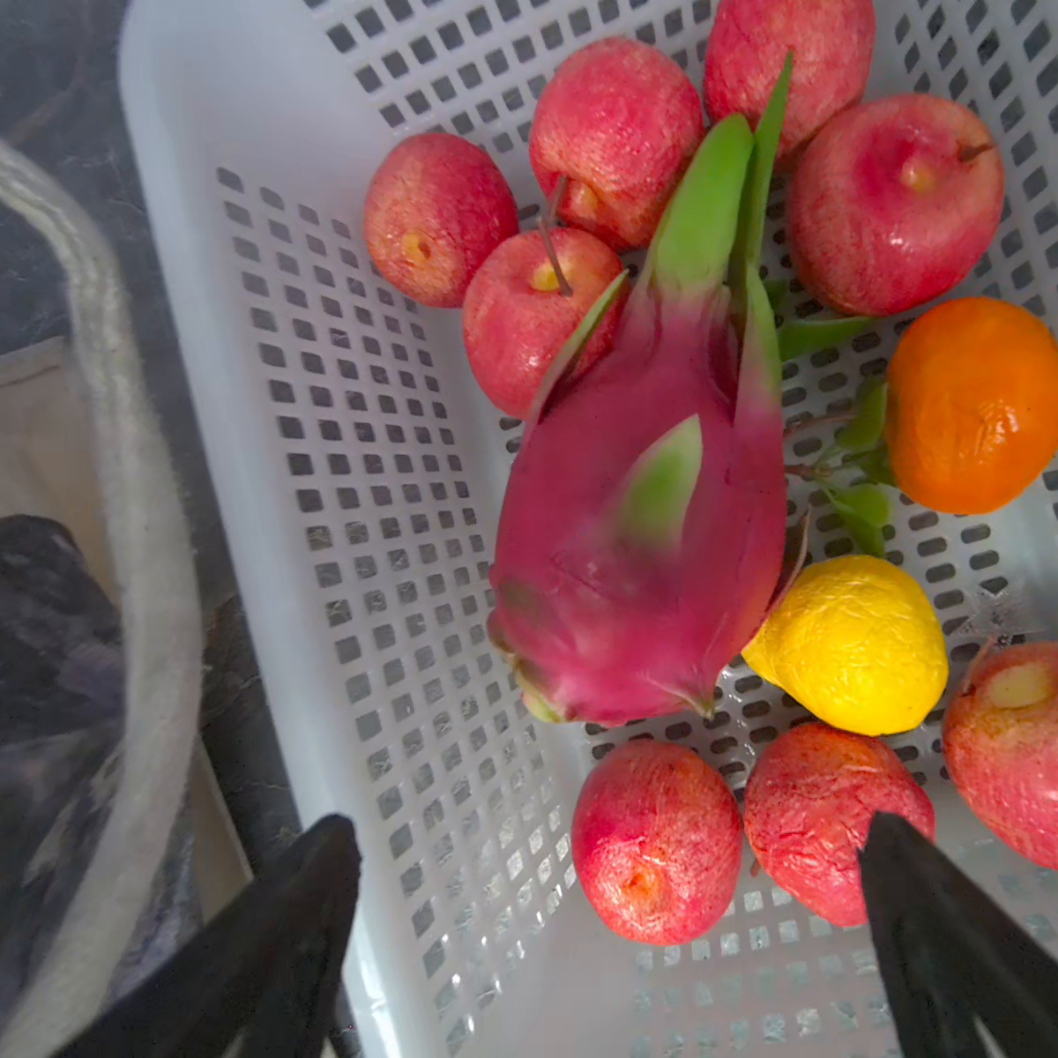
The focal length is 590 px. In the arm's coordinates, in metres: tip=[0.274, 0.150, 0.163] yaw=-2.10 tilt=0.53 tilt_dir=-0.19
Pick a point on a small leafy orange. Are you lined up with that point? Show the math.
Small leafy orange: pixel (978, 404)
Where the gripper would land: (652, 712)
Gap right in the image ≈ 0.089 m
Gap up in the image ≈ 0.079 m
Image right, in the arm's axes = (cos(yaw), sin(yaw)) = (cos(-2.10), sin(-2.10)) = (-0.505, -0.863)
Image up, in the arm's axes = (-sin(yaw), cos(yaw)) = (0.863, -0.505)
Move = gap right × image right + gap up × image up = 0.089 × (-0.505, -0.863) + 0.079 × (0.863, -0.505) = (0.023, -0.117) m
Target = tip + move = (0.274, 0.150) + (0.023, -0.117) = (0.297, 0.033) m
Distance to move = √(0.023² + (-0.117)²) = 0.119 m
Lined up (within 0.02 m)? 0.119 ≥ 0.02, so no
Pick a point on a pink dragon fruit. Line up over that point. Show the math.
Pink dragon fruit: pixel (643, 532)
Where the gripper would land: (652, 712)
Gap right in the image ≈ 0.001 m
Gap up in the image ≈ 0.047 m
Image right, in the arm's axes = (cos(yaw), sin(yaw)) = (cos(-2.10), sin(-2.10)) = (-0.505, -0.863)
Image up, in the arm's axes = (-sin(yaw), cos(yaw)) = (0.863, -0.505)
Move = gap right × image right + gap up × image up = 0.001 × (-0.505, -0.863) + 0.047 × (0.863, -0.505) = (0.040, -0.025) m
Target = tip + move = (0.274, 0.150) + (0.040, -0.025) = (0.314, 0.125) m
Distance to move = √(0.040² + (-0.025)²) = 0.047 m
Already lined up (within 0.02 m)? 0.047 ≥ 0.02, so no
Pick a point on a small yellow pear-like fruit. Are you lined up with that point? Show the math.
Small yellow pear-like fruit: pixel (853, 646)
Where the gripper would land: (652, 712)
Gap right in the image ≈ 0.057 m
Gap up in the image ≈ 0.015 m
Image right, in the arm's axes = (cos(yaw), sin(yaw)) = (cos(-2.10), sin(-2.10)) = (-0.505, -0.863)
Image up, in the arm's axes = (-sin(yaw), cos(yaw)) = (0.863, -0.505)
Move = gap right × image right + gap up × image up = 0.057 × (-0.505, -0.863) + 0.015 × (0.863, -0.505) = (-0.016, -0.057) m
Target = tip + move = (0.274, 0.150) + (-0.016, -0.057) = (0.258, 0.093) m
Distance to move = √((-0.016)² + (-0.057)²) = 0.059 m
Lined up (within 0.02 m)? 0.059 ≥ 0.02, so no
